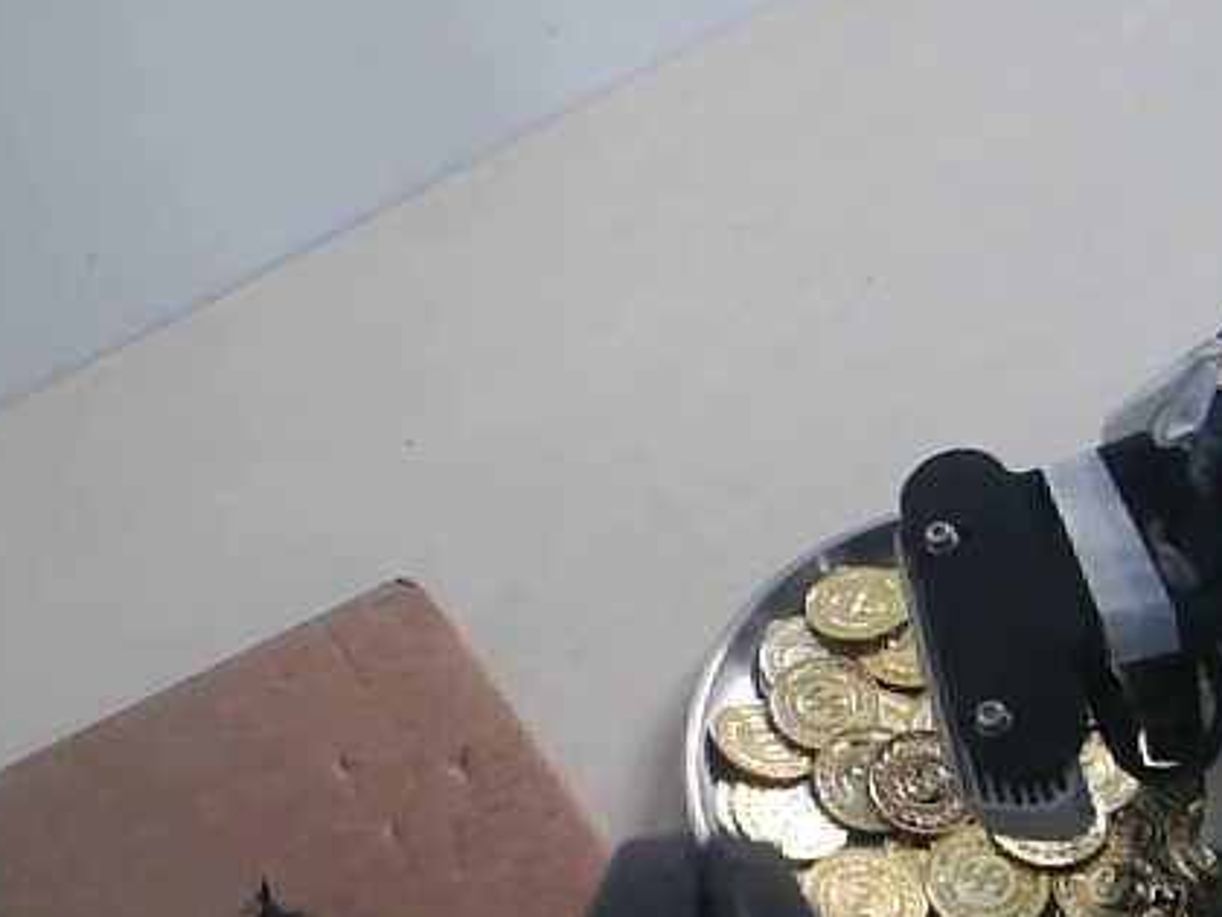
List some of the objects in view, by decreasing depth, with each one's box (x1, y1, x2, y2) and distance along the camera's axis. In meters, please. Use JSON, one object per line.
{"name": "gold coin", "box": [806, 568, 908, 643], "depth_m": 0.467}
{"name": "gold coin", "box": [756, 614, 832, 690], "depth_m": 0.461}
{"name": "gold coin", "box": [855, 623, 925, 690], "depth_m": 0.452}
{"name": "gold coin", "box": [768, 658, 879, 751], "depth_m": 0.443}
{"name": "gold coin", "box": [879, 690, 922, 734], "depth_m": 0.441}
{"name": "gold coin", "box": [710, 702, 812, 780], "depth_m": 0.436}
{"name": "gold coin", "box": [812, 728, 893, 833], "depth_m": 0.425}
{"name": "gold coin", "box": [870, 731, 966, 835], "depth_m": 0.420}
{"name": "gold coin", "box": [730, 783, 847, 862], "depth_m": 0.417}
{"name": "gold coin", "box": [1079, 731, 1138, 812], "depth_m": 0.414}
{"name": "gold coin", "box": [995, 812, 1109, 870], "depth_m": 0.397}

